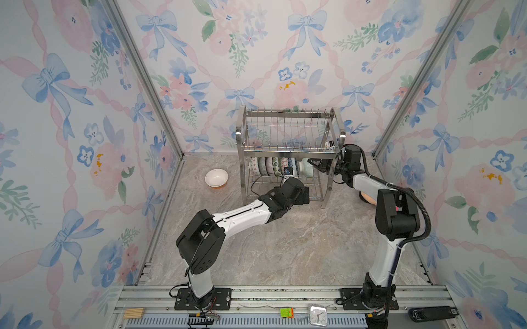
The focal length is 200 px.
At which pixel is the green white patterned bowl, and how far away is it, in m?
(254, 170), 1.025 m
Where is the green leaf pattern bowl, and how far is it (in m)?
(275, 163), 1.019 m
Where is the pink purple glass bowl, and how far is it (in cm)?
(270, 170), 102.5 cm
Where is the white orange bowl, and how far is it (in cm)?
(218, 178), 108.4 cm
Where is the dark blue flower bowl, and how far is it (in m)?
(262, 166), 1.022 m
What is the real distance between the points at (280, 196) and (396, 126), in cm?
82.1
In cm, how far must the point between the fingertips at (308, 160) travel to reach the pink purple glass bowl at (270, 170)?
19.6
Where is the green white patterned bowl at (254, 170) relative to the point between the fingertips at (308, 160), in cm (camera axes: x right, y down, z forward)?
-25.3, 4.4, 7.4
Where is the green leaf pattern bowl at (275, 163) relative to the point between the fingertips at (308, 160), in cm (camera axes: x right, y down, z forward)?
-14.7, 1.2, 6.8
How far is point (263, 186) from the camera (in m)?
1.082
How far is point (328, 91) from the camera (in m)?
0.981
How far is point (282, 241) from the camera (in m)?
0.897
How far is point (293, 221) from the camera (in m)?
0.956
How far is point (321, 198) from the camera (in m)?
0.991
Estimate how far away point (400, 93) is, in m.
0.979
